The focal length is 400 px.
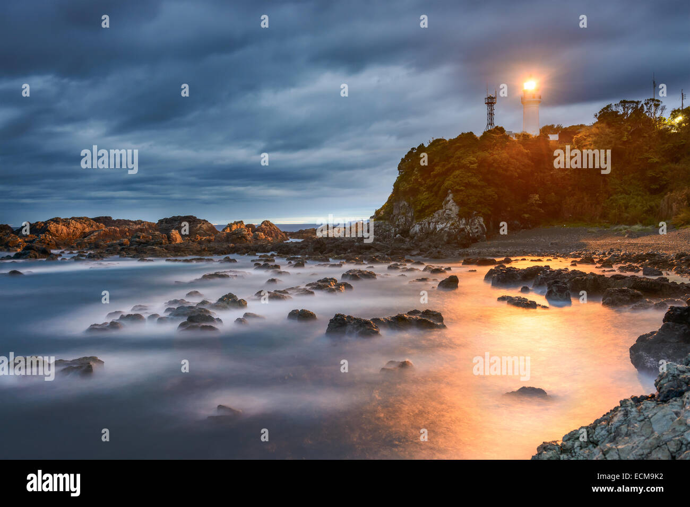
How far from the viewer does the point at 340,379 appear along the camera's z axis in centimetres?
793

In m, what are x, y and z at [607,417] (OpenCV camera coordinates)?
(2.65, 1.65, 4.00)

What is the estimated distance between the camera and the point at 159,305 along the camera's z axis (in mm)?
15641

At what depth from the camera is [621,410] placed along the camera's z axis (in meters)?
3.81

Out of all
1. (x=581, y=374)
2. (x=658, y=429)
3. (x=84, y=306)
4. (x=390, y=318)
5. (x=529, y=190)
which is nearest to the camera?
(x=658, y=429)

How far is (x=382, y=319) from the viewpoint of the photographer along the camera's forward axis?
448 inches

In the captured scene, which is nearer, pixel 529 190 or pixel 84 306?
pixel 84 306

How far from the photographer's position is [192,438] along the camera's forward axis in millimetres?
5719

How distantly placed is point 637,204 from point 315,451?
132 feet

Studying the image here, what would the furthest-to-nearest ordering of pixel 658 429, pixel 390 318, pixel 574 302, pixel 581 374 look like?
1. pixel 574 302
2. pixel 390 318
3. pixel 581 374
4. pixel 658 429

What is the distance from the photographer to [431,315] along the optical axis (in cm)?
1184

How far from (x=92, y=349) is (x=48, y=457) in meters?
5.61

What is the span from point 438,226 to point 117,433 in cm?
3617

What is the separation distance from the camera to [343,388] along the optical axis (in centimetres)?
745

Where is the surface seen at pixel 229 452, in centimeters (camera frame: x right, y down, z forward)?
(-156, 268, 534)

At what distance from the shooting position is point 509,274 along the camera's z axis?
58.1 feet

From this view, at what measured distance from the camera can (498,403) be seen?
643cm

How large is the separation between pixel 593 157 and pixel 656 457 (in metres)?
45.8

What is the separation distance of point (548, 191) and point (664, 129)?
12827 millimetres

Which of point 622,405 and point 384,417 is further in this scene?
point 384,417

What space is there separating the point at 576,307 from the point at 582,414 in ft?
26.1

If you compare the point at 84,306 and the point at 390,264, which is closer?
the point at 84,306

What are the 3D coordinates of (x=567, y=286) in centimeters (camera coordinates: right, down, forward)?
(793, 117, 1415)
